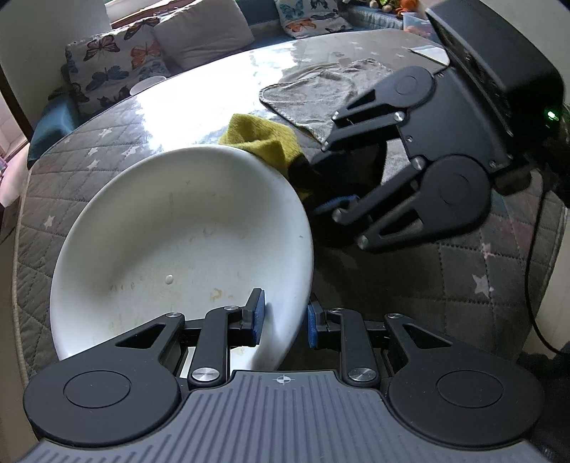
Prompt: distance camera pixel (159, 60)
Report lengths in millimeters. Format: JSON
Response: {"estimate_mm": 1322}

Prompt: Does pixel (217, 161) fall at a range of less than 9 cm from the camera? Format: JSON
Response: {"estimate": false}

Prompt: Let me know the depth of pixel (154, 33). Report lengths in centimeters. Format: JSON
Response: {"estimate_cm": 120.5}

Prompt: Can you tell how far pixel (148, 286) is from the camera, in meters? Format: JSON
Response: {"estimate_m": 0.191}

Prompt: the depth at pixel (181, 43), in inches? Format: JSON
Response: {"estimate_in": 53.8}

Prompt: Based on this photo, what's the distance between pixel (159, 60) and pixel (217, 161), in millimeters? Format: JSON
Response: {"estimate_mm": 1730}

